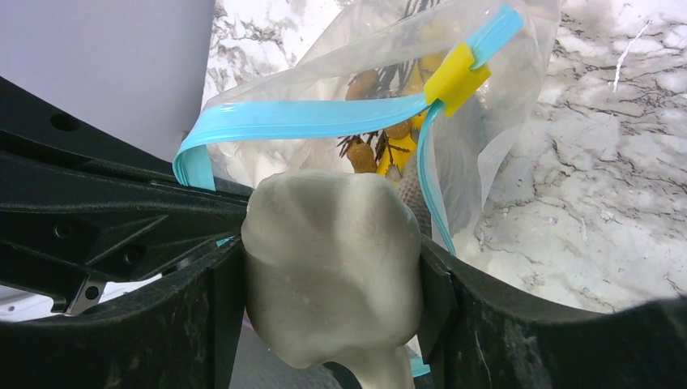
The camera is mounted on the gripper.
Need depth of the point at 380,369 from the camera. Give it in inches. Round it.
About 5 inches from the camera.
Depth to the point at 171,126, please. Give it in inches. Round it.
That's 25 inches.
Which sits closer to the camera, the point at 239,40 or the point at 251,123, in this frame?
It looks like the point at 251,123 is nearer.
Can you tell how far the point at 501,124 is from the camera, in inches? Round it.
The depth is 11 inches.
How far would I have to move to get from the point at 380,369 to the point at 251,123 in a straight line, in inches? Round it.
4 inches
How far apart, point to point, are the point at 171,126 and the point at 239,40, in inches? Round it.
Around 9 inches, point to point.
